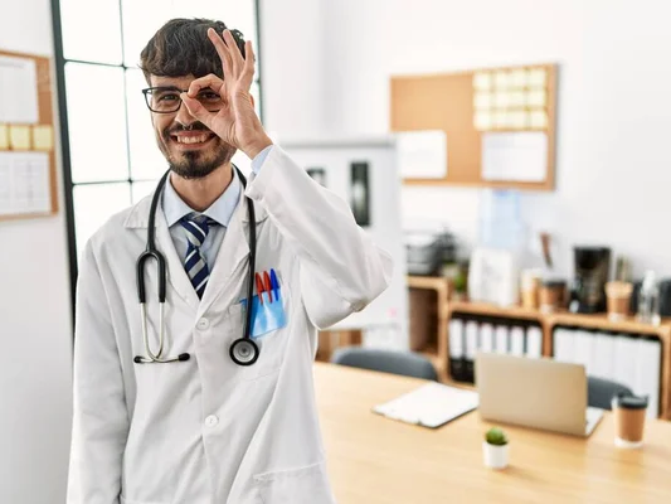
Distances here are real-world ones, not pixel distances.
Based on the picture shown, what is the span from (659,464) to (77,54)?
2673mm

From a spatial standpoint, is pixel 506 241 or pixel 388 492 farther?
pixel 506 241

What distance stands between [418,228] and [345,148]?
2.95ft

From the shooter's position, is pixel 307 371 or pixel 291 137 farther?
pixel 291 137

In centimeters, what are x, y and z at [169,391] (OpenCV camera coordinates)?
(-32, 27, 134)

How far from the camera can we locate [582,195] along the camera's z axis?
379cm

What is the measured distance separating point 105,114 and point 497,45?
2.19 meters

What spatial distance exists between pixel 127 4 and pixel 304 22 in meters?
1.40

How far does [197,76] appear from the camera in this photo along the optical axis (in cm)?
131

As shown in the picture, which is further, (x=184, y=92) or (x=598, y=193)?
(x=598, y=193)

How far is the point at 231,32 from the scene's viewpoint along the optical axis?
130 centimetres

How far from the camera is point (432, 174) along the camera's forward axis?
14.0ft

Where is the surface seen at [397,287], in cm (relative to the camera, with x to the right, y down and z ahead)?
(33, 19, 370)

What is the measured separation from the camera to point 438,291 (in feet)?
13.5

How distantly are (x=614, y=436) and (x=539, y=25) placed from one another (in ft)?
8.21

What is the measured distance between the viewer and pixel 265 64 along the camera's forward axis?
4.10 m

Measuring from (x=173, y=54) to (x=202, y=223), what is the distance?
1.09 feet

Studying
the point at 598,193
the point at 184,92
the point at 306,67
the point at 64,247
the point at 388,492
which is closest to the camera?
the point at 184,92

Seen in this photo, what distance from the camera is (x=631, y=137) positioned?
3.62m

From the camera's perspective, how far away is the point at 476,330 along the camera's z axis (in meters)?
3.88

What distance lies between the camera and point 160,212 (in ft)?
4.67

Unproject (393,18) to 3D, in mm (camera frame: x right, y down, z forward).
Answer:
(359, -1448, 4300)

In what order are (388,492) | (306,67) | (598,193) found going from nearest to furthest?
(388,492), (598,193), (306,67)
